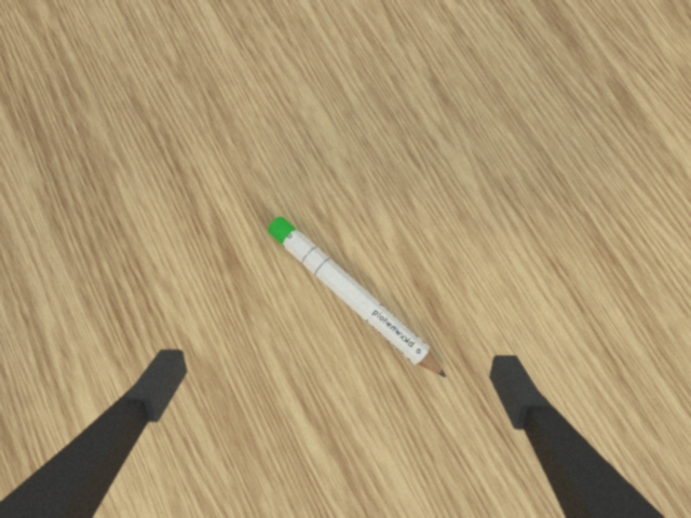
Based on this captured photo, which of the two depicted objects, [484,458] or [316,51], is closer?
[484,458]

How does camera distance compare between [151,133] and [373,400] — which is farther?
[151,133]

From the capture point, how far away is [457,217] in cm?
18.5

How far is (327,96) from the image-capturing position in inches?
7.74

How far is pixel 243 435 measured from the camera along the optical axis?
17.2 centimetres

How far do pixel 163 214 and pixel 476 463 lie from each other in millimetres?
190

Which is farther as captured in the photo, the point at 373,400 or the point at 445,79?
the point at 445,79

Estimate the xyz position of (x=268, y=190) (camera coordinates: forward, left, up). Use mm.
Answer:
(190, 39, 35)

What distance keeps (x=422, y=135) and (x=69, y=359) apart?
205 mm

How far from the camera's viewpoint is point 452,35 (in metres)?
0.200

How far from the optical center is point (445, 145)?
191mm

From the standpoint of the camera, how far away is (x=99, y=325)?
181 mm

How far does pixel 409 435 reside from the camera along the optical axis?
170 mm

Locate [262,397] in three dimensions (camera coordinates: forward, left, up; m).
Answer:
(0.174, 0.038, -0.064)

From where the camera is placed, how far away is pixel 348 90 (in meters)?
0.197

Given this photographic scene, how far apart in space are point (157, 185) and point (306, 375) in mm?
122

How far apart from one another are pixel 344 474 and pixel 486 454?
6.4cm
